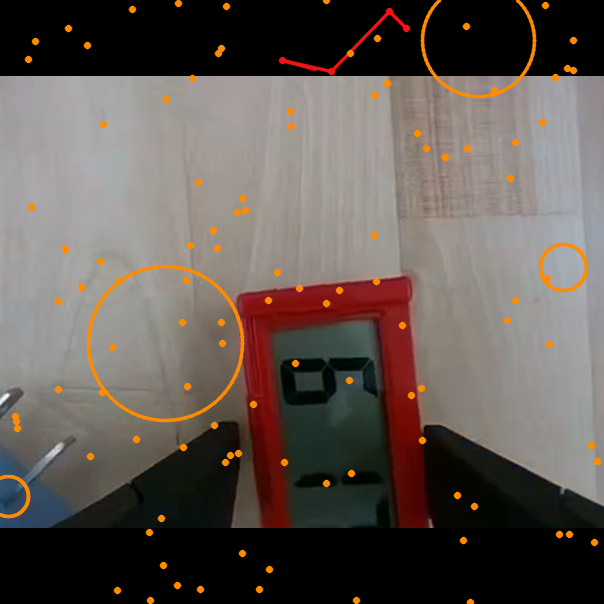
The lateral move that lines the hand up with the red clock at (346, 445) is 0.2 cm right.
